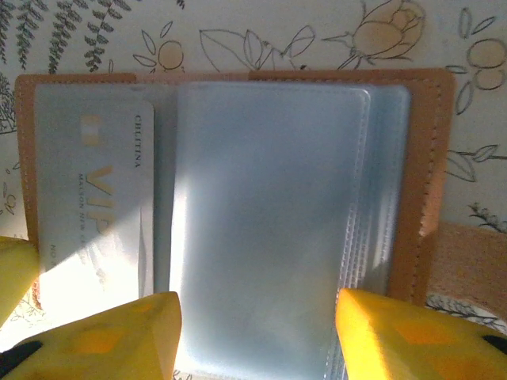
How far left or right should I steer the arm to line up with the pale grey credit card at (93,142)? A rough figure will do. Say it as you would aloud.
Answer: left six centimetres
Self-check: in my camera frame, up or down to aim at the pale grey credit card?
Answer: up
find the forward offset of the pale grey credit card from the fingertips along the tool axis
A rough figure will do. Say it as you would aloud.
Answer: four centimetres
